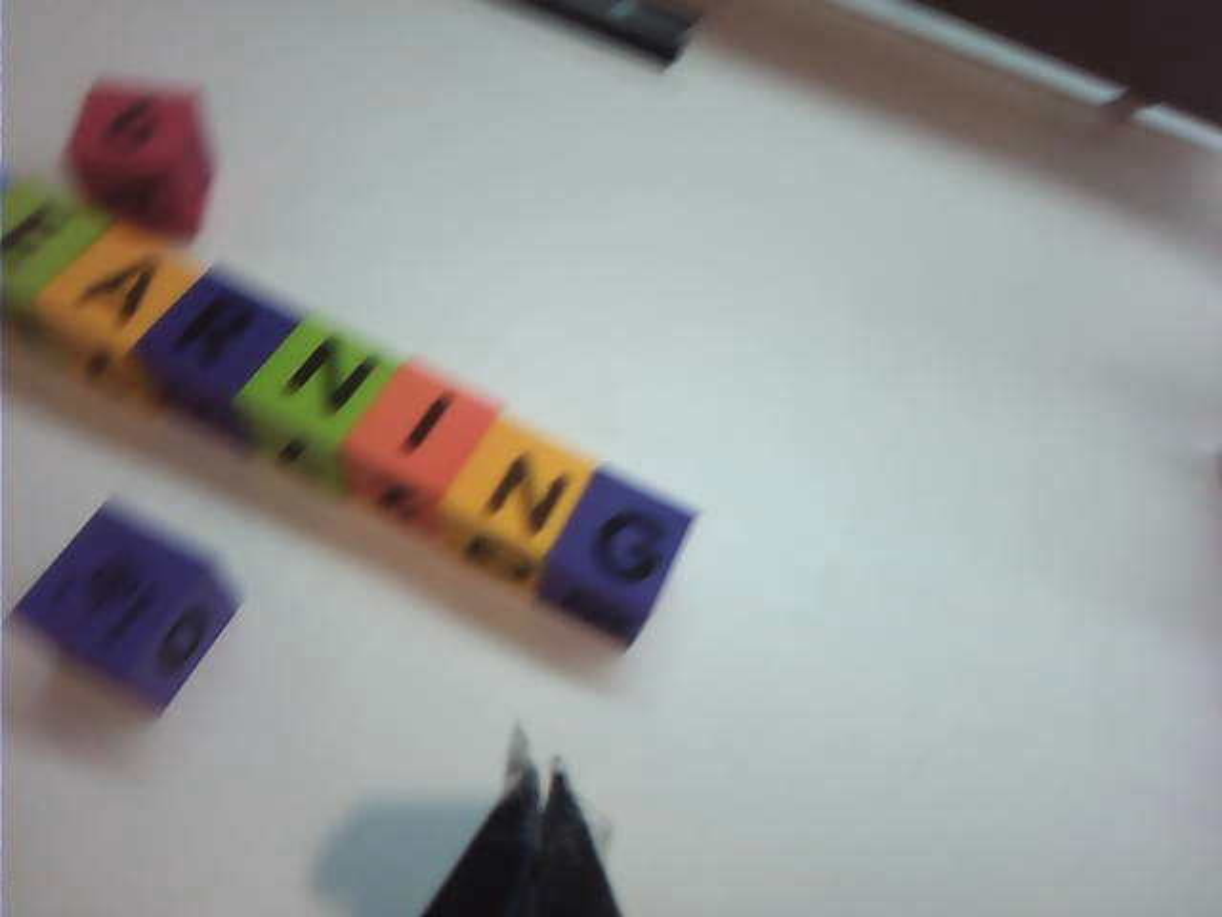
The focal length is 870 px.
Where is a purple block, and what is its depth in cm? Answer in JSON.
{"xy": [617, 545], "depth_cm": 37.4}
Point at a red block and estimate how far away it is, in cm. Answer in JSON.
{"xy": [138, 148], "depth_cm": 42.7}
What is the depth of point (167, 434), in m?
0.417
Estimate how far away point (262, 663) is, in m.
0.376
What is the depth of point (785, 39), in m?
0.637
